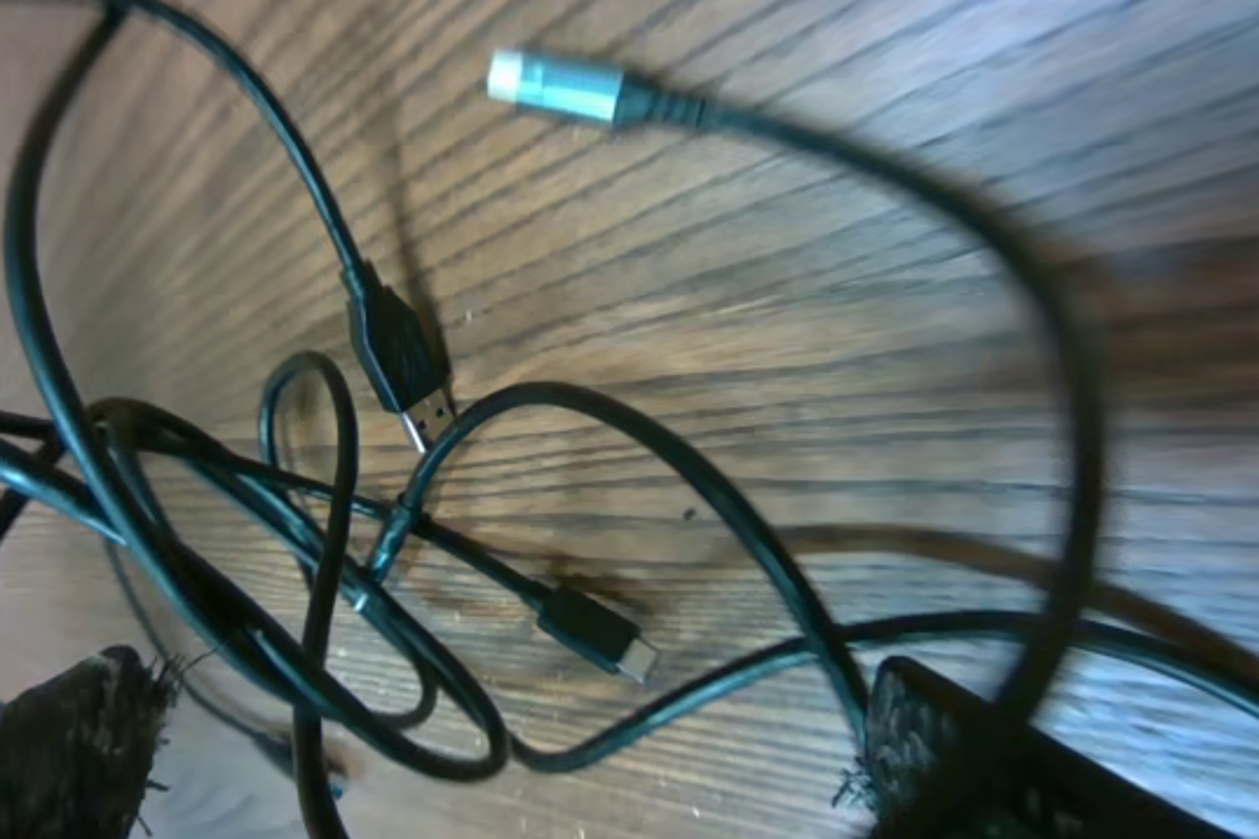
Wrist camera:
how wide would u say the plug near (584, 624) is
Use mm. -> 13
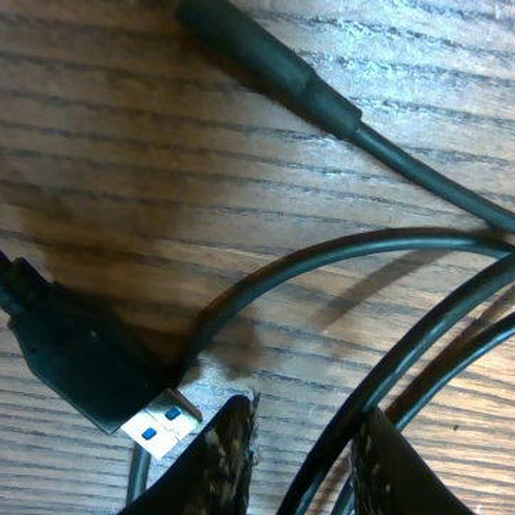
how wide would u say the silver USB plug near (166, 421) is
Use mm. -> 13
